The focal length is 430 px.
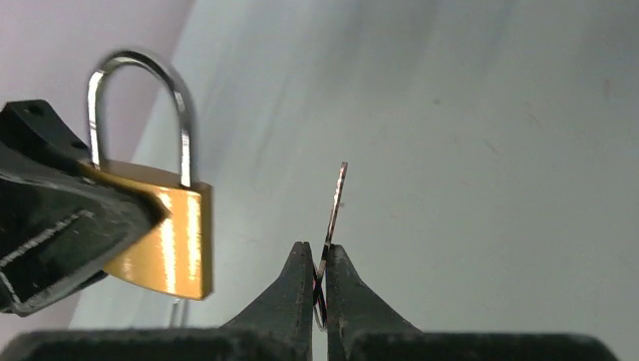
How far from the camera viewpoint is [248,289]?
0.38 metres

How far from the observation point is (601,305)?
0.20 meters

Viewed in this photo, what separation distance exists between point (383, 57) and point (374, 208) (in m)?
0.13

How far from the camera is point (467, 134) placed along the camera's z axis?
0.28 m

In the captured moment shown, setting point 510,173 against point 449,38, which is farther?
point 449,38

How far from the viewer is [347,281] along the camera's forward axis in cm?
10.5

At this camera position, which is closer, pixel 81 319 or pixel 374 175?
pixel 374 175

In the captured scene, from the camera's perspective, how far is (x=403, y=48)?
347mm

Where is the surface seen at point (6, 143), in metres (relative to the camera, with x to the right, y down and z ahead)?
(-0.148, -0.017, 0.204)

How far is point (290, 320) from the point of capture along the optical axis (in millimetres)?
81

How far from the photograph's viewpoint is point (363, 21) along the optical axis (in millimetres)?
393

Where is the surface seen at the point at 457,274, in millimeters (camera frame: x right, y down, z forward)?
(83, 56, 253)

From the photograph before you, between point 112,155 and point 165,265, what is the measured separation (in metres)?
0.62

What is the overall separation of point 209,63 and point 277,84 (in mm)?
185

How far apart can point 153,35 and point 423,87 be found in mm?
581

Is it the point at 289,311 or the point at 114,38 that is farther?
the point at 114,38

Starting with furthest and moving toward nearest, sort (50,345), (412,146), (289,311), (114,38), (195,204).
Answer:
(114,38) → (412,146) → (195,204) → (289,311) → (50,345)

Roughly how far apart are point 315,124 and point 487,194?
181 mm

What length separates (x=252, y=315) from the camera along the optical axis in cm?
8.5

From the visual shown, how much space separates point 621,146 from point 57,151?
279mm

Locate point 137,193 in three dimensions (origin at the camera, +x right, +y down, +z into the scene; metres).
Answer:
(-0.074, 0.005, 0.176)

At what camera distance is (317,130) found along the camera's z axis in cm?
38.8

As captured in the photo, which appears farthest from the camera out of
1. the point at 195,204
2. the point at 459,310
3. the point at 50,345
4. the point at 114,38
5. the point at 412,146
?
the point at 114,38
